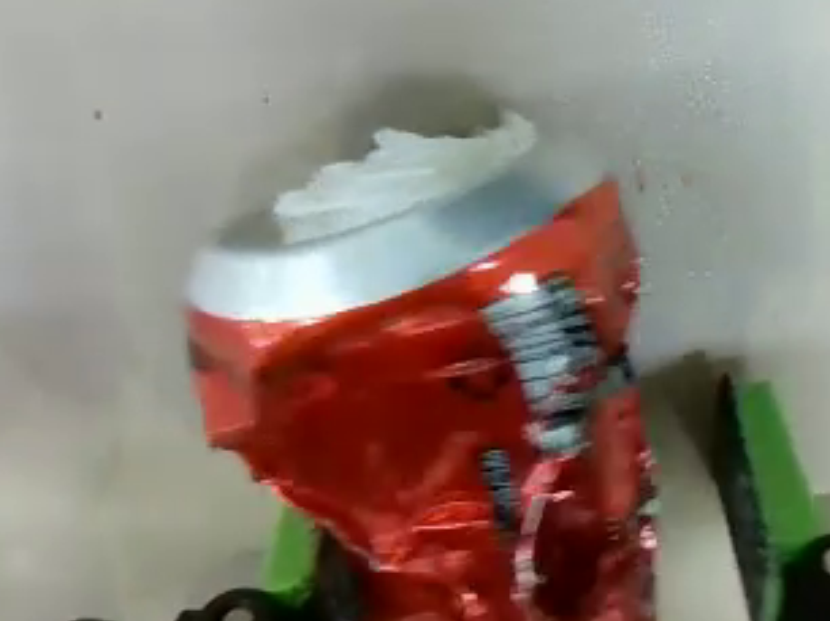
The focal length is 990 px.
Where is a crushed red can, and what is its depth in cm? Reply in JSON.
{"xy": [416, 370], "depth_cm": 11.0}
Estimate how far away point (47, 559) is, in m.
0.157
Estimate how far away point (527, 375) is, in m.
0.111
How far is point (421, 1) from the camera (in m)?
0.140
